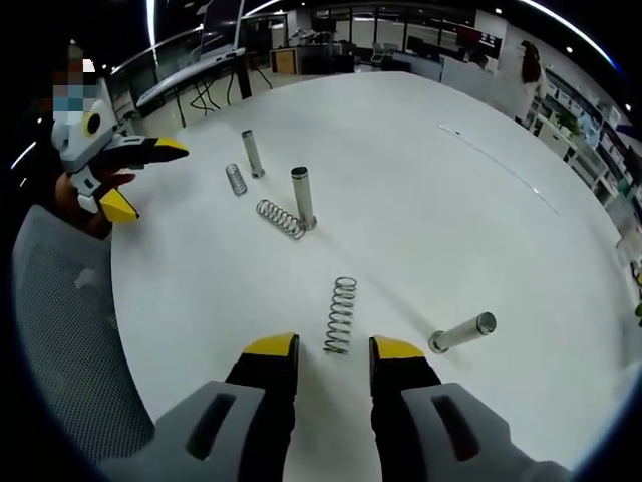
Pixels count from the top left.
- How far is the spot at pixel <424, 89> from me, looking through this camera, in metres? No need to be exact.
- 0.51 metres
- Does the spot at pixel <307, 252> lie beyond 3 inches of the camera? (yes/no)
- yes
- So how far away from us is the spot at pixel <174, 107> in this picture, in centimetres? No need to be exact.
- 295 centimetres
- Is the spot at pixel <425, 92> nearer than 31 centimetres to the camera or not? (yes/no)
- no
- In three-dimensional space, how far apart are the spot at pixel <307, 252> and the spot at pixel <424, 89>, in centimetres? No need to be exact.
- 71 centimetres
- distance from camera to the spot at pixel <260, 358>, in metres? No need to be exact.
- 0.08 metres
